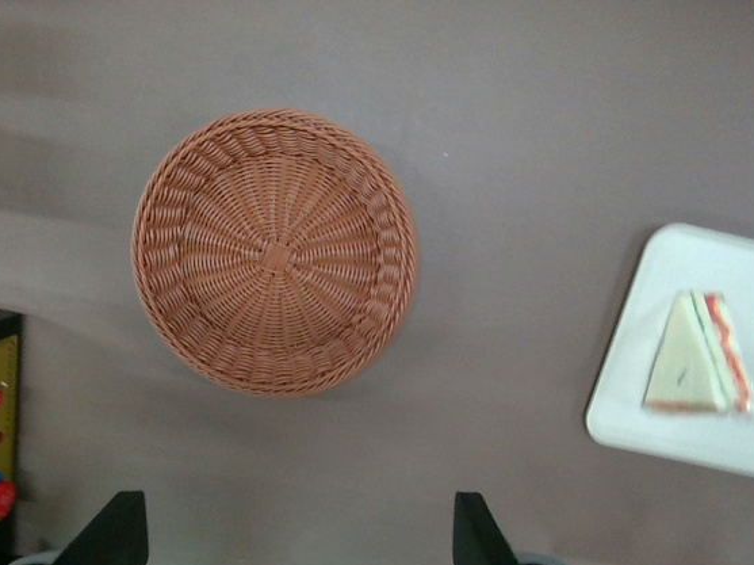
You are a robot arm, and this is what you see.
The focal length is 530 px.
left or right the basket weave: left
